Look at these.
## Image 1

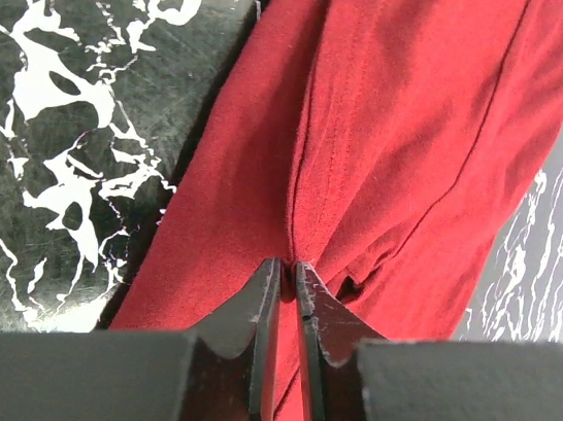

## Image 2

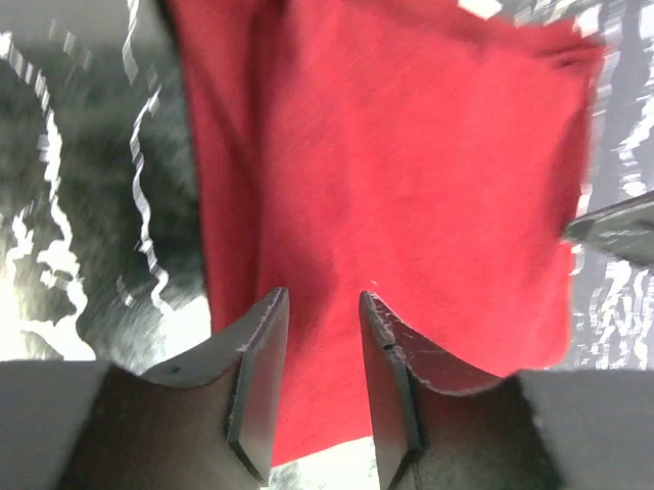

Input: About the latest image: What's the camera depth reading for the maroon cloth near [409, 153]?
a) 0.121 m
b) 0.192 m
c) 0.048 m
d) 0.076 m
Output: b
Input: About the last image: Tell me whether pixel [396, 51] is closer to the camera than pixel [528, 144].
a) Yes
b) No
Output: a
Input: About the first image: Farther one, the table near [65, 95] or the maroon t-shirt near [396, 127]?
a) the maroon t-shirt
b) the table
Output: a
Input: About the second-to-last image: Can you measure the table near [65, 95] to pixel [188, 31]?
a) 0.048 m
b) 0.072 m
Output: a
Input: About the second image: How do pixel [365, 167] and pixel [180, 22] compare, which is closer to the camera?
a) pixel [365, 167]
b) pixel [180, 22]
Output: b
